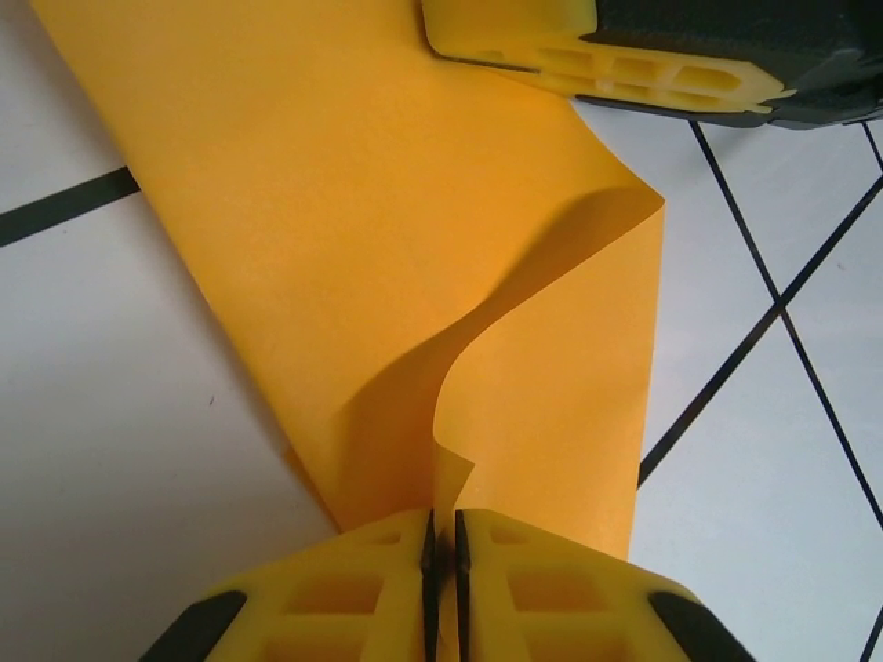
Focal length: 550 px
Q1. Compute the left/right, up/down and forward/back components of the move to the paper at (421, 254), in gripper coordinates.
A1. left: 5 mm, up: 41 mm, forward: 28 mm

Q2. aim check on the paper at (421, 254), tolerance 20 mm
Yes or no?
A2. no

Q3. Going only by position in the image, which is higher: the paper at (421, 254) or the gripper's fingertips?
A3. the paper at (421, 254)

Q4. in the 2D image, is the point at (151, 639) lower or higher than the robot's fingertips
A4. lower

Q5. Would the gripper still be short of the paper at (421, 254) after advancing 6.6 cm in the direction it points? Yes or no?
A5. no

